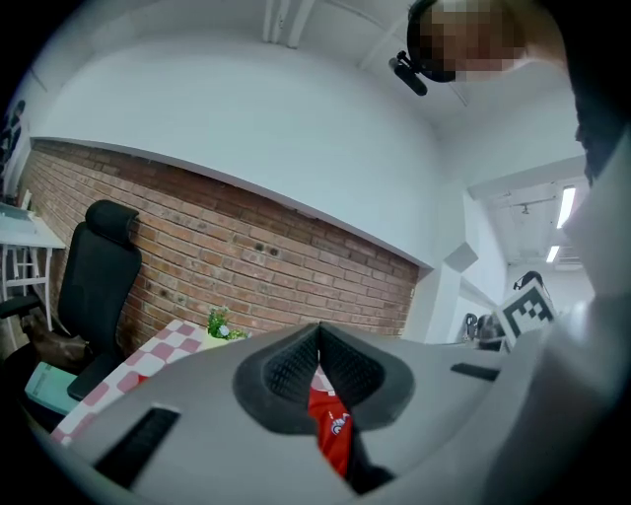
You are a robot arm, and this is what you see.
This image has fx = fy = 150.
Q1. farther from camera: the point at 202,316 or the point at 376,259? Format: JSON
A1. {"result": "point at 376,259"}

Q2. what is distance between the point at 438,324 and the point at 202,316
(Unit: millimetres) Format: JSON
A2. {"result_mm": 1469}

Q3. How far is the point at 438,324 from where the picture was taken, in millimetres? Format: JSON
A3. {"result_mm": 852}

